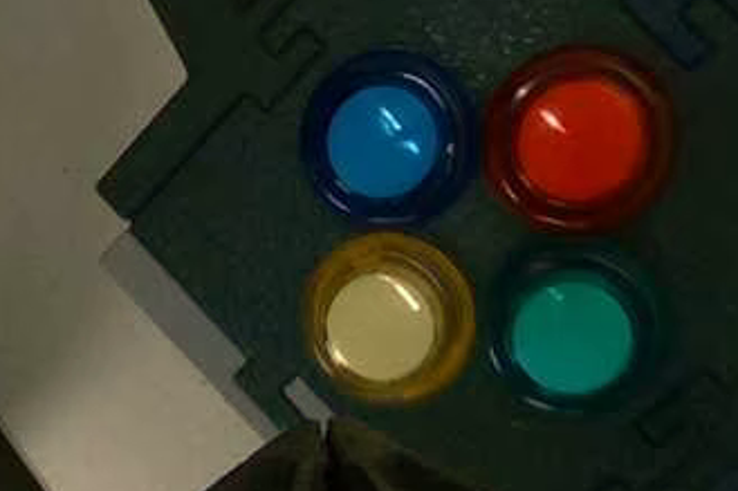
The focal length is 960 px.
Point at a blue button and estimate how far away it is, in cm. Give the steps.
Location: (380, 140)
Opposite edges: (326, 142), (438, 142)
Size in pixels = 438 − 326 = 112 px
Real size ≈ 1.9 cm
Distance = focal length × real size / size in pixels = 960 × 1.9 / 112 = 16.3 cm
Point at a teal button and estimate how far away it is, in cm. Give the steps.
Location: (573, 330)
Opposite edges: (543, 280), (598, 390)
Size in pixels = √((598 − 543)² + (390 − 280)²) = 123 px
Real size ≈ 2.1 cm
Distance = focal length × real size / size in pixels = 960 × 2.1 / 123 = 16.4 cm
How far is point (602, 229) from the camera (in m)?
0.165
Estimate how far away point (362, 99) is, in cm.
16.6
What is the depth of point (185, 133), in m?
0.185
